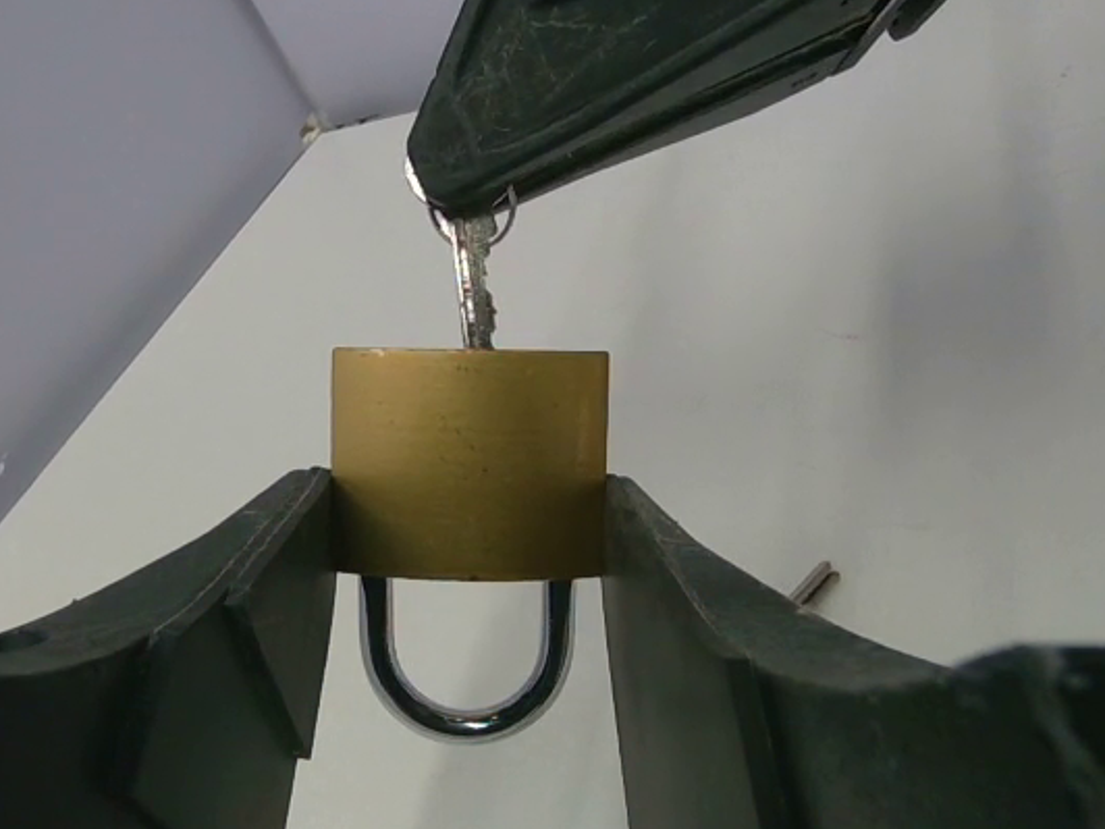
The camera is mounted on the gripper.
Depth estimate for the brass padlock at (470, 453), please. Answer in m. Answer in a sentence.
From the lens, the brass padlock at (470, 453) is about 0.136 m away.
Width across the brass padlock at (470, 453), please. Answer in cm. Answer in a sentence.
The width across the brass padlock at (470, 453) works out to 4.7 cm.
